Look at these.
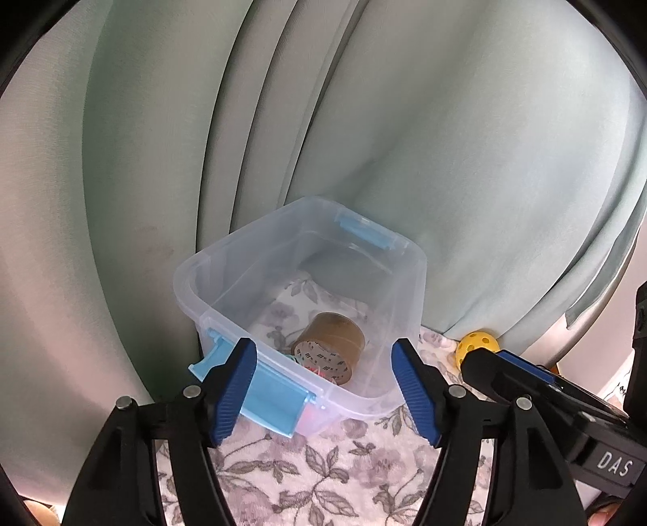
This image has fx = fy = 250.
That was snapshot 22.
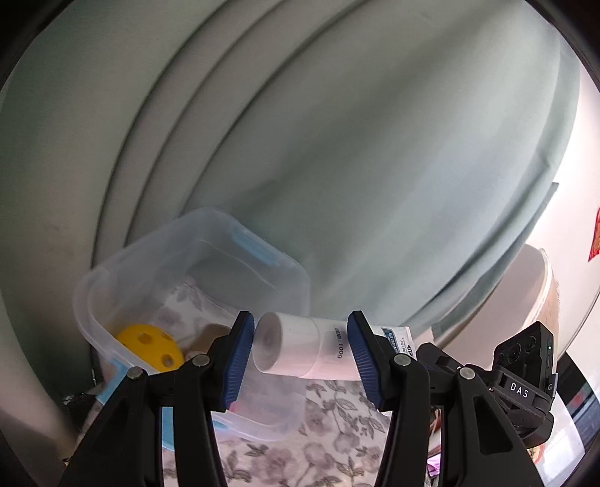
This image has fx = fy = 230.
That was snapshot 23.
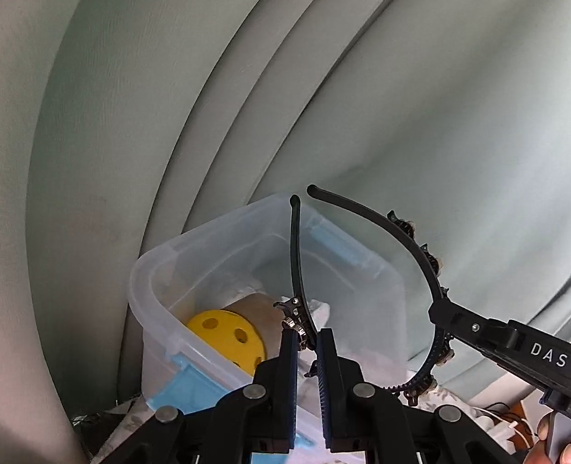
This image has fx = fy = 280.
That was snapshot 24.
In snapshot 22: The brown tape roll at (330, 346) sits 29 centimetres from the camera.
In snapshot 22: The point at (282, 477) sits 21 centimetres from the camera.
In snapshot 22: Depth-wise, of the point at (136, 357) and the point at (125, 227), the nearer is the point at (125, 227).
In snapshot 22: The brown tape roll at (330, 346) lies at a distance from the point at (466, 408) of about 23 centimetres.
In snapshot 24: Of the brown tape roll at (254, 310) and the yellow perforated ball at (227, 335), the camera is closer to the yellow perforated ball.
